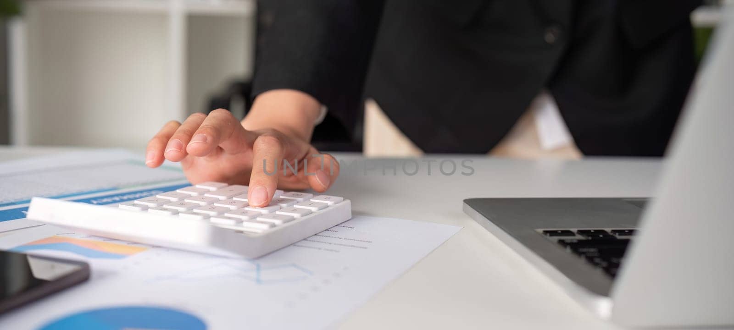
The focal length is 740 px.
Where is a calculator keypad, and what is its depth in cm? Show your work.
Location: (233, 206)
Edge pixels: (120, 204), (341, 201)
Apparent size = sqrt((341 - 120)^2 + (204 - 201)^2) = 221 px
Physical size ≈ 13.4 cm
Depth = focal length * physical size / apparent size = 740 * 13.4 / 221 = 44.9 cm
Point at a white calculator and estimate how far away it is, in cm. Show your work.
Location: (201, 219)
Edge pixels: (27, 217), (351, 217)
Apparent size = 351 - 27 = 324 px
Physical size ≈ 17.9 cm
Depth = focal length * physical size / apparent size = 740 * 17.9 / 324 = 40.9 cm
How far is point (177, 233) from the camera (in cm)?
37.1
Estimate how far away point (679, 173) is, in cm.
27.7
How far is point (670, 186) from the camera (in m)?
0.28
